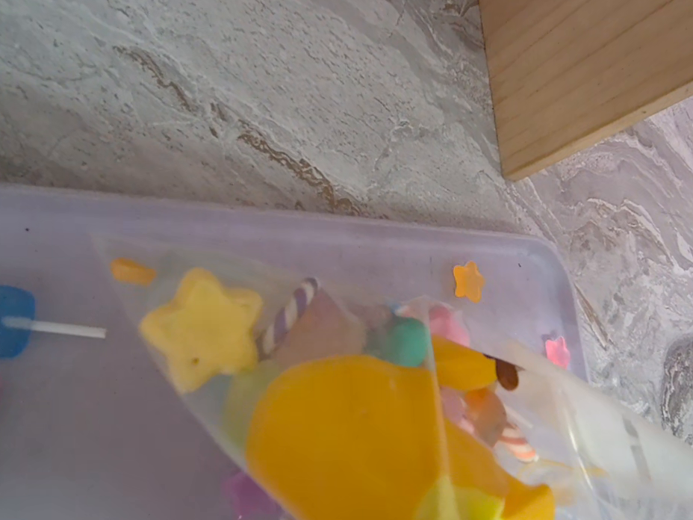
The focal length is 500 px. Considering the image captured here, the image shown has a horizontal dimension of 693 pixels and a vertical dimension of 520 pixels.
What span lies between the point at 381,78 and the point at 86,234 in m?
0.169

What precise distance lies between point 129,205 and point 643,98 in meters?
0.241

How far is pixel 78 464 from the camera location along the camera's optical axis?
0.174 meters

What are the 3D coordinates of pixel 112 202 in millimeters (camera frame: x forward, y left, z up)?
(189, 78, 18)

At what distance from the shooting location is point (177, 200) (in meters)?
0.212

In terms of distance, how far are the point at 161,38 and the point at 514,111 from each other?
20.7cm

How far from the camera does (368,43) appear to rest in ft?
0.941

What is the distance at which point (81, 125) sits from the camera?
0.666ft

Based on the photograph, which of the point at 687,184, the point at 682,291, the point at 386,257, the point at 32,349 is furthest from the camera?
the point at 687,184

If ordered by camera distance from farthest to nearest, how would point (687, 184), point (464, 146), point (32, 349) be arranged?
point (687, 184) → point (464, 146) → point (32, 349)

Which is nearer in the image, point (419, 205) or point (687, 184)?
point (419, 205)

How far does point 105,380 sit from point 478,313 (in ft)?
0.592

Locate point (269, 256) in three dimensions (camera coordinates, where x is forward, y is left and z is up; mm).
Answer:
(223, 31, 1)

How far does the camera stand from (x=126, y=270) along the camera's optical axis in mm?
191

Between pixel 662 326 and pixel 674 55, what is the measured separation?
0.798 feet

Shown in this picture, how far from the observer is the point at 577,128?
0.901 ft

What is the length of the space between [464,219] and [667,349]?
0.237 meters

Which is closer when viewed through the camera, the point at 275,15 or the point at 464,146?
the point at 275,15

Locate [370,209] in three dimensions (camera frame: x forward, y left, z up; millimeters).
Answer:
(261, -14, 24)

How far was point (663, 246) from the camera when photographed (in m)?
0.419

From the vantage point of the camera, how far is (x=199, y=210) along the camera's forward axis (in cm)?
20.4

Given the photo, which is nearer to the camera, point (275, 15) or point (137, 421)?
point (137, 421)

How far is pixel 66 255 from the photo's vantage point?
0.186 metres
